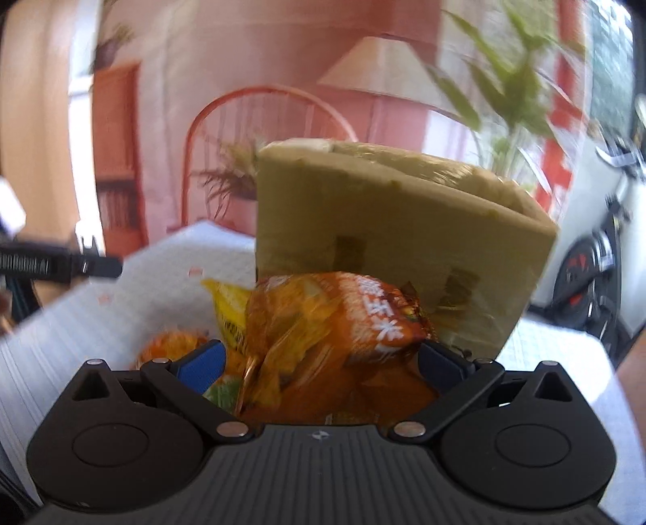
Query: Give the depth of the spot at pixel (212, 246) relative to the camera. Use a full sentence.
Result: From the lens, the spot at pixel (212, 246) is about 55.6 centimeters away.
Query: Say which is more distant from the camera: the spot at pixel (160, 95) or the spot at pixel (268, 384). Use a full sentence.
Result: In terms of distance to the camera, between the spot at pixel (160, 95) and the spot at pixel (268, 384) the larger belongs to the spot at pixel (160, 95).
Query: which one is more distant the spot at pixel (361, 198) or the spot at pixel (552, 143)
Use a full sentence.
Result: Looking at the spot at pixel (361, 198) and the spot at pixel (552, 143), the one further back is the spot at pixel (552, 143).
Query: Let me know the depth of the spot at pixel (231, 119). Use a full sentence.
Result: The estimated depth of the spot at pixel (231, 119) from the camera is 55.2 centimeters.
